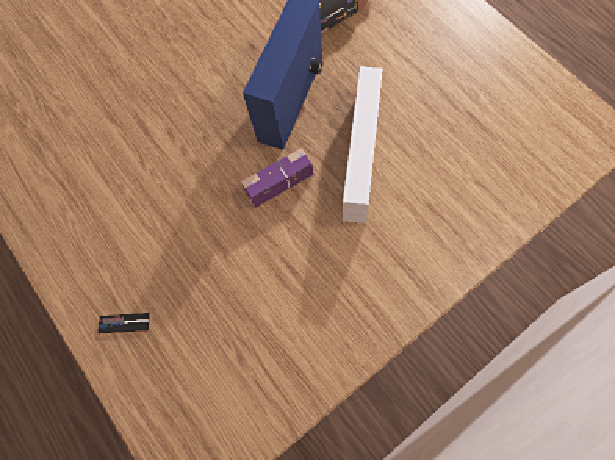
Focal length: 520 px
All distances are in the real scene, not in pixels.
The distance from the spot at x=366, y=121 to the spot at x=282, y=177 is 13.6 cm.
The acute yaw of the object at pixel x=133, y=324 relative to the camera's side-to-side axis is 2 degrees.
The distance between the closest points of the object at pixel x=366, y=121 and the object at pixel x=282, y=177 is 5.0 cm.
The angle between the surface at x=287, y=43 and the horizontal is 0 degrees.
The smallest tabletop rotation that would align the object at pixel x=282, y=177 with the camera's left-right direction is 31 degrees.
